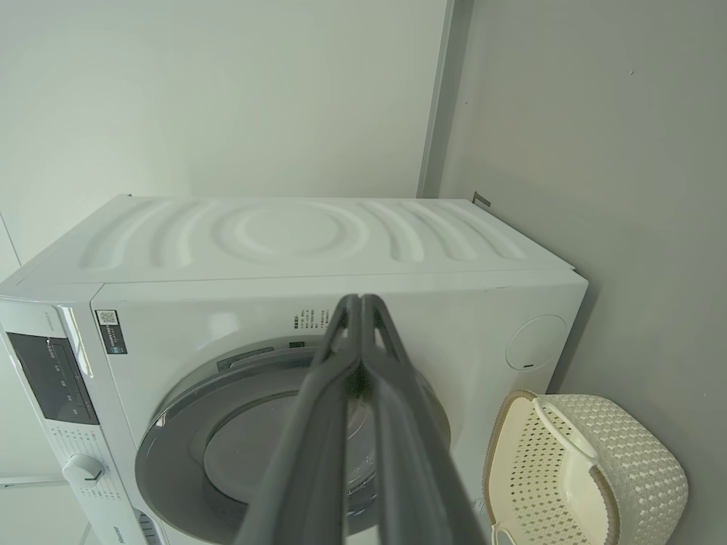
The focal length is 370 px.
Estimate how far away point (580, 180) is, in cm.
59.7
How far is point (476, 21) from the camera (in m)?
0.91
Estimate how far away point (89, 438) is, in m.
0.51
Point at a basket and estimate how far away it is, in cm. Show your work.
Position in the image: (588, 500)
Endpoints: (485, 467), (681, 467)
Span in pixels = 681 - 485 = 196 px
True span ≈ 26.6 cm
Distance = focal length × true span / span in pixels = 370 × 26.6 / 196 = 50.2 cm
